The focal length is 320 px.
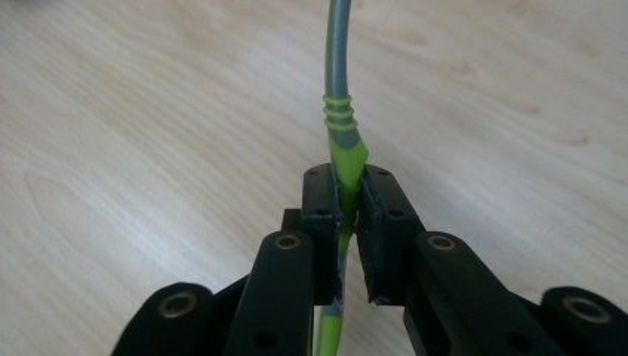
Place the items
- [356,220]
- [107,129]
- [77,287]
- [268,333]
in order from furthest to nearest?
1. [107,129]
2. [77,287]
3. [356,220]
4. [268,333]

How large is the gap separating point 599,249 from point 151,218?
0.261 meters

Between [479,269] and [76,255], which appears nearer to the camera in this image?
[479,269]

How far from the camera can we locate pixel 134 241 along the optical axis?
18.8cm

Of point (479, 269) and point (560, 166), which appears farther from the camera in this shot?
point (560, 166)

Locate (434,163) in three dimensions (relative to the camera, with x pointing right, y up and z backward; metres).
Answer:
(0.074, 0.008, -0.196)

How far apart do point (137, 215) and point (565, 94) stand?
27.5cm

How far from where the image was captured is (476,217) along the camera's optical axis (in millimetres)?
189

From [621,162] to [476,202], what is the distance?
91 mm

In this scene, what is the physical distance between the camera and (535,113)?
0.200 m

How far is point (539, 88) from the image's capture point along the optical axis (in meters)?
0.203

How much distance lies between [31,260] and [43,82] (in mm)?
115

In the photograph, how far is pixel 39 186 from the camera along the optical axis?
0.196m

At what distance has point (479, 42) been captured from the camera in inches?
8.31

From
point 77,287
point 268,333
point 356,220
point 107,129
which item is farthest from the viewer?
point 107,129

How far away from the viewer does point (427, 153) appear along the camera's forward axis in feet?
0.646

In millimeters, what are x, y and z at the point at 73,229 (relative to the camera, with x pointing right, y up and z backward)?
(-143, -31, -190)

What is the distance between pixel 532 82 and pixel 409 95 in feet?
0.260

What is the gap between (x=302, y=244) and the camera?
0.071m

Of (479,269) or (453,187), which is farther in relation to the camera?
(453,187)

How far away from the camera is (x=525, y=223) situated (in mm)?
188

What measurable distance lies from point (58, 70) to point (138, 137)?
3.01 inches

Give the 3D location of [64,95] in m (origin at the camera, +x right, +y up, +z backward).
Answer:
(-0.163, 0.054, -0.209)
